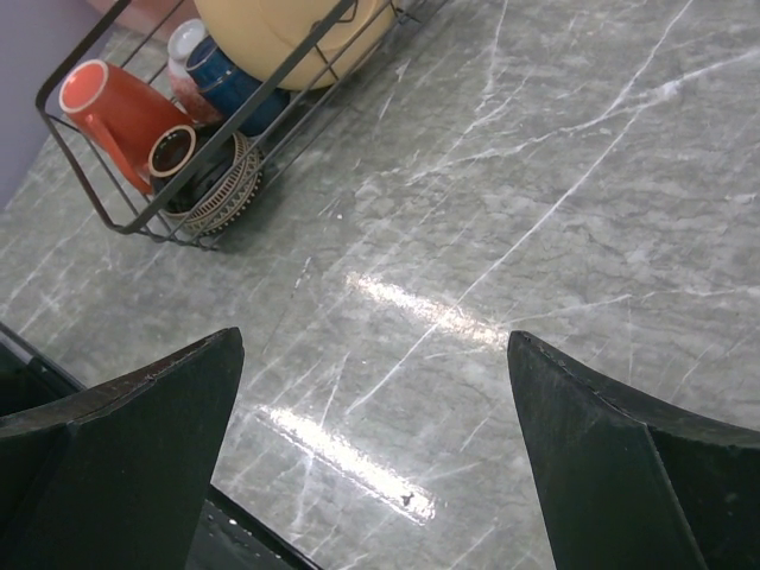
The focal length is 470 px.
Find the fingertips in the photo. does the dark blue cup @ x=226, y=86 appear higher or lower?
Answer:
Higher
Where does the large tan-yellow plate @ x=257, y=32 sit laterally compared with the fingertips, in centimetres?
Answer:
Left by 10.3 centimetres
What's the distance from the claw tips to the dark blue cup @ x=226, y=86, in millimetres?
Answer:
About 347 millimetres
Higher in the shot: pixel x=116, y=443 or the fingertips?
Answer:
The fingertips
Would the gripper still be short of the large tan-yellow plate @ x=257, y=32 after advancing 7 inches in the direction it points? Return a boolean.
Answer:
True
